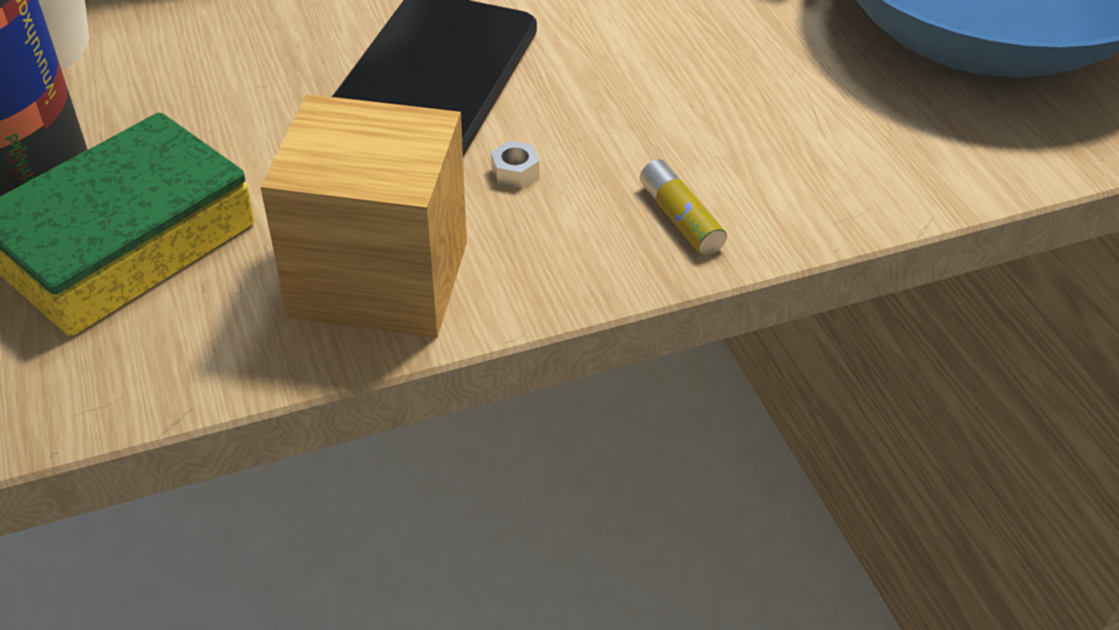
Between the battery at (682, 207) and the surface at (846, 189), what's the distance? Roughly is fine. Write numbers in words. Eighty-one millimetres.
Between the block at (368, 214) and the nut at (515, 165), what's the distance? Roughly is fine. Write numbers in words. One hundred twenty-nine millimetres.
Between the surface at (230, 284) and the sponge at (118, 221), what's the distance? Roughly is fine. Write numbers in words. Forty-nine millimetres.
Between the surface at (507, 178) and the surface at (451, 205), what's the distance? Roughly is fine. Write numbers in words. Sixty-eight millimetres.
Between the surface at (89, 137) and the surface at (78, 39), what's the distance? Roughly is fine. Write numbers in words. Sixty-six millimetres.
